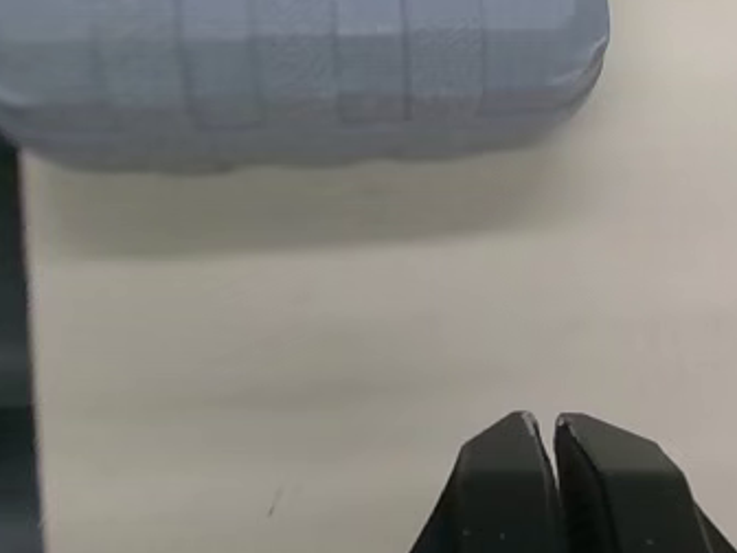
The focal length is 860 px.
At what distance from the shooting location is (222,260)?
0.616 ft

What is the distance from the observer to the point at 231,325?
186 millimetres

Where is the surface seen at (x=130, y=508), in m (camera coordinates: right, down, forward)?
(-0.049, 0.048, 0.181)

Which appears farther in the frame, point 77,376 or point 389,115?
point 77,376

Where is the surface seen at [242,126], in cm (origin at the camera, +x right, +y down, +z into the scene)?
(-2.2, -2.7, 16.4)

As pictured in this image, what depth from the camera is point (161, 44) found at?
147 mm

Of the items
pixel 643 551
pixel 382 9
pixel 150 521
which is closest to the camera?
pixel 643 551

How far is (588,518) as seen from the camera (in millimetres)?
69

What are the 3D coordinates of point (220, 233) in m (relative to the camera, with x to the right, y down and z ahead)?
(-0.031, -0.008, 0.188)

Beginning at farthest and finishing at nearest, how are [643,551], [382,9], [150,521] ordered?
[150,521] > [382,9] > [643,551]

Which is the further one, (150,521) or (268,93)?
(150,521)

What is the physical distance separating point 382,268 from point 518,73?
5.2 cm

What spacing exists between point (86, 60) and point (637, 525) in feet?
0.388

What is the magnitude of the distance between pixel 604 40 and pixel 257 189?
0.253 ft

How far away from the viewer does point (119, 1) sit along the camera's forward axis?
0.147 m

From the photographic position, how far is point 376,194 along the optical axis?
0.616ft

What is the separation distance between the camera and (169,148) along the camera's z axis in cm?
17.2

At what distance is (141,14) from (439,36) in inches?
1.88

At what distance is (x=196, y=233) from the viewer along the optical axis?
0.189 m

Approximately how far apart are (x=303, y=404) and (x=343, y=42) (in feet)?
0.245

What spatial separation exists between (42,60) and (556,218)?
102mm

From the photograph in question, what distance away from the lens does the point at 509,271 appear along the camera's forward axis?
0.610 feet

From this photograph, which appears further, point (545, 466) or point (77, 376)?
point (77, 376)
